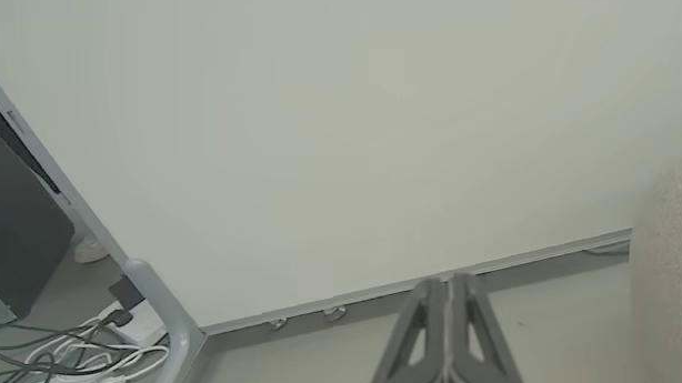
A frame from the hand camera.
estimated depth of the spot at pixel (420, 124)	27.7 inches
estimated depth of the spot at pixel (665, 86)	24.5 inches
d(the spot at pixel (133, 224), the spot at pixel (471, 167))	19.6 inches
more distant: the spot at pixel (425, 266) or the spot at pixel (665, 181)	The spot at pixel (425, 266)
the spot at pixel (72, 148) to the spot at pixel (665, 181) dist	28.8 inches
